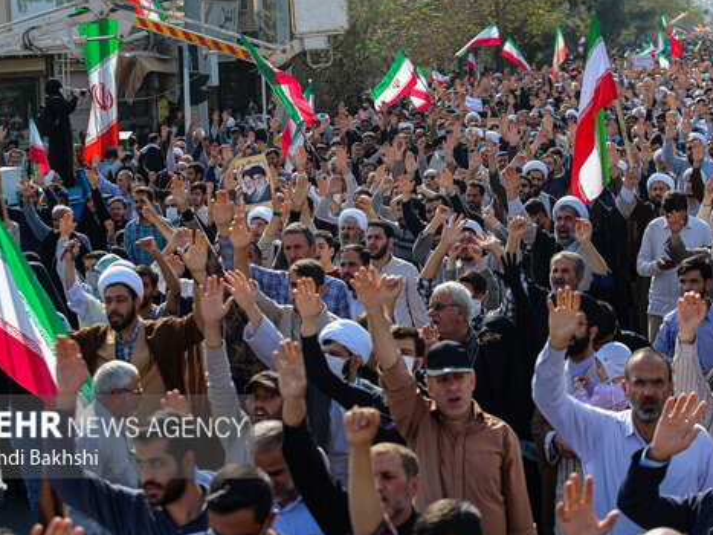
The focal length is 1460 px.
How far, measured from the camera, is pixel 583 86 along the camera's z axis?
11.6m

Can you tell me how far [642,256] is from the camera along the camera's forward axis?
947cm

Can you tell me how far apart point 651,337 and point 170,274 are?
3146 millimetres

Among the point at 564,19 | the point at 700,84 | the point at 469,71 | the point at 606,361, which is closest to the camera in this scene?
the point at 606,361

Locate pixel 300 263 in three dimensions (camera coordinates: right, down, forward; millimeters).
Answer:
(-278, -19, 7208)

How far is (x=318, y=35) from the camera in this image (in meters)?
20.1

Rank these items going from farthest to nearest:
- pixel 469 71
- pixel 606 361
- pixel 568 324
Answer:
pixel 469 71, pixel 606 361, pixel 568 324

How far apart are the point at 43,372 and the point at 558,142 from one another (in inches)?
512

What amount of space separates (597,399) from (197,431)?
65.0 inches

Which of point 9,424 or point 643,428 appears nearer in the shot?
point 643,428

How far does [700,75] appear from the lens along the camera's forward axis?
37.9 m

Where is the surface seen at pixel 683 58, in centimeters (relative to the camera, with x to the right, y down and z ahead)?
(1308, -835, 5810)

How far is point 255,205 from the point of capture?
11954mm

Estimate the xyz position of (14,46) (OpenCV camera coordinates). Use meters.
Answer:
(-3.67, -2.37, 15.73)

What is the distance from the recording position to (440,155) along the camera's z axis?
16.3m

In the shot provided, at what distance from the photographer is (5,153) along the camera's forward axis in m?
17.7

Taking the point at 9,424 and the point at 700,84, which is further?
the point at 700,84

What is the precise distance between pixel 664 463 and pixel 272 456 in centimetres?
123

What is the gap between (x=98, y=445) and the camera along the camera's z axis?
531cm

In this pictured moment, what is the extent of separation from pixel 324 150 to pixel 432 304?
1116 centimetres

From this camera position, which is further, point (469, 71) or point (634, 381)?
point (469, 71)

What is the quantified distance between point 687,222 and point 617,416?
4325 mm

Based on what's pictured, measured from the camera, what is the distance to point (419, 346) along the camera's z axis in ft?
20.8
